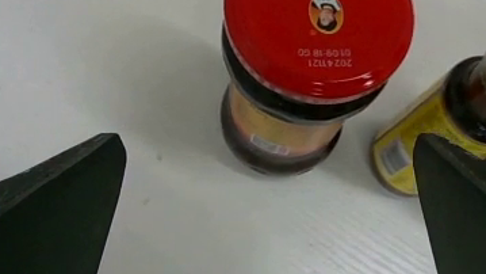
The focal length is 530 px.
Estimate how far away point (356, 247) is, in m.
0.282
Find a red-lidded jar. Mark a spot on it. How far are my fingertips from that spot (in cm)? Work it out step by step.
Where the fingertips would meet: pixel (267, 146), depth ≈ 14.9 cm
Red-lidded jar: pixel (318, 11), depth ≈ 17.7 cm
Forward = object depth - fingertip depth = 17.7 - 14.9 = 2.8 cm
Right of the fingertips ≈ 1.6 cm
Down from the fingertips ≈ -4.2 cm
Total distance = sqrt(forward^2 + right^2 + down^2) = sqrt(2.8^2 + 1.6^2 + (-4.2)^2) = 5.3 cm
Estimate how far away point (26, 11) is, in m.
0.309
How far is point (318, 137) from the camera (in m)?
0.231
